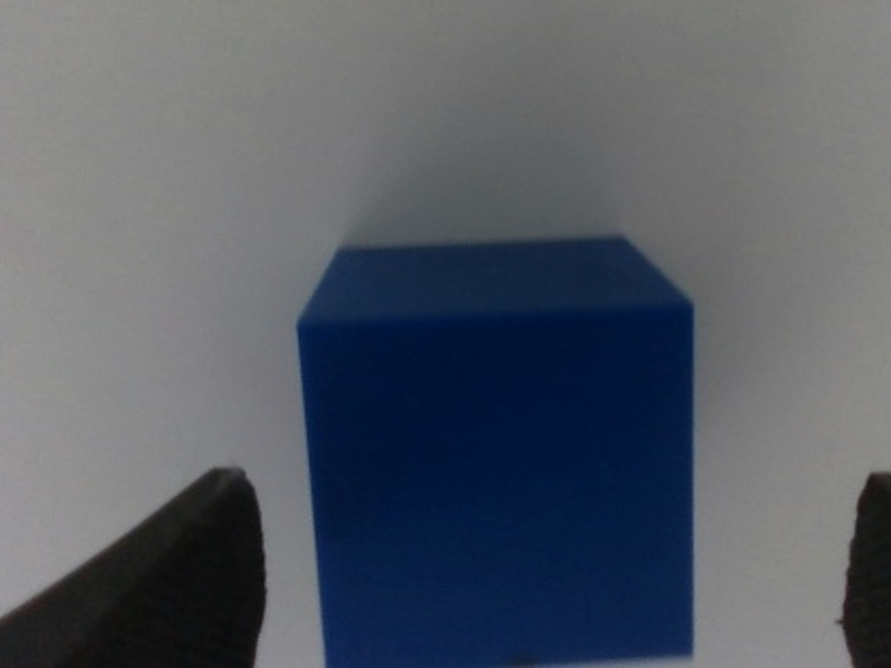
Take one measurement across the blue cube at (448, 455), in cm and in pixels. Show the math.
Physical size ≈ 5.4 cm
Edge pixels: (311, 462), (693, 445)
Size in the image = √((693 - 311)² + (462 - 445)²) = 382 px
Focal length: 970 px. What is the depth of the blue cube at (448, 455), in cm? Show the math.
Depth = focal length × physical size / size in the image = 970 × 5.4 / 382 = 13.7 cm
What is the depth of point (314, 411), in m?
0.130
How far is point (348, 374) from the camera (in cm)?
12.9
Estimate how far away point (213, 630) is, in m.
0.101
